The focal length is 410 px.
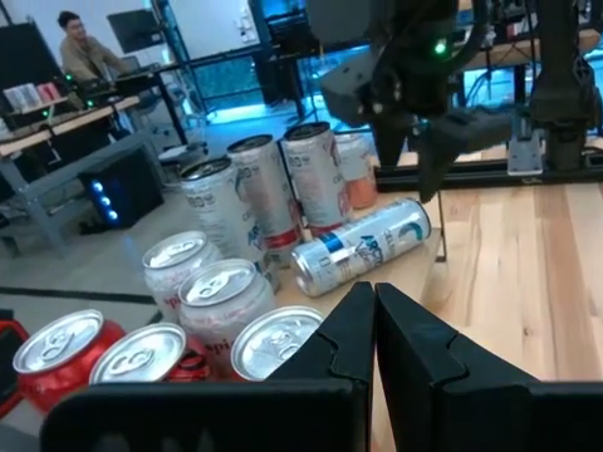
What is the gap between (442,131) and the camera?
0.982ft

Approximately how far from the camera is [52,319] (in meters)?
2.36

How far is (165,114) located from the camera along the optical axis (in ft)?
16.13

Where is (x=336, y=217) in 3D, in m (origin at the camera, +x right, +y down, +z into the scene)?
(0.041, -0.010, 0.477)

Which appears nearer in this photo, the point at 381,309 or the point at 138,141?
the point at 381,309

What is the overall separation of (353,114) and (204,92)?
17.921 ft

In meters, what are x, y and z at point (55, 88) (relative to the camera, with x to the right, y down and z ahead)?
(-1.962, -1.104, 3.410)

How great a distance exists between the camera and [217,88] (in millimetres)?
5295

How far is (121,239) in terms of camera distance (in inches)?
124.65

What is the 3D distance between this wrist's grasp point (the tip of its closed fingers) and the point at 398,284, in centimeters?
33.0

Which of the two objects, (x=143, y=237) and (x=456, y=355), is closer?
(x=456, y=355)

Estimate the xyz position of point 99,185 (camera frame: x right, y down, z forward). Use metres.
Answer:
(-1.522, -0.309, 3.203)

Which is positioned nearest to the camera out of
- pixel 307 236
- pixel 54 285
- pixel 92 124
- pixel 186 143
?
pixel 307 236

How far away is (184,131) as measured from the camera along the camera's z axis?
15.796ft

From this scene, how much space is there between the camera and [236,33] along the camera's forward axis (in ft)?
16.08

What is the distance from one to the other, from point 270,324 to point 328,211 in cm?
26.0

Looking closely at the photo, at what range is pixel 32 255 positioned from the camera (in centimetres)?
335.9

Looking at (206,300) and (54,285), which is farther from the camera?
(54,285)

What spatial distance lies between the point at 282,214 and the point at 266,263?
6.1cm

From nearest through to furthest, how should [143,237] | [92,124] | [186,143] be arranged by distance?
[143,237]
[92,124]
[186,143]

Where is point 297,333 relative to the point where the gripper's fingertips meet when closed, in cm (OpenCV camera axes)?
(-2.1, 3.7, 11.1)

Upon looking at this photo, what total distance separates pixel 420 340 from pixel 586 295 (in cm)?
42.9

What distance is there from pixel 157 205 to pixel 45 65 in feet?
5.44

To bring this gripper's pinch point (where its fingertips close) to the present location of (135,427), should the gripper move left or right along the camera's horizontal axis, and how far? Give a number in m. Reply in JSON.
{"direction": "left", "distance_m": 0.034}

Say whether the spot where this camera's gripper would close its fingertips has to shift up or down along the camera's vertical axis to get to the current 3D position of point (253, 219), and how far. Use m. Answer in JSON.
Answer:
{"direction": "up", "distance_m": 0.027}

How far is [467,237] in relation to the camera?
1.784ft

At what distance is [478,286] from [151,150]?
3.64m
